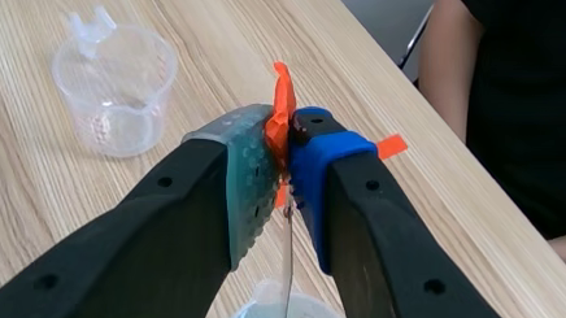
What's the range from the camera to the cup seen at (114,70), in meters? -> ~0.467 m
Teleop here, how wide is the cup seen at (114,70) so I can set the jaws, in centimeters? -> ~9.0 cm
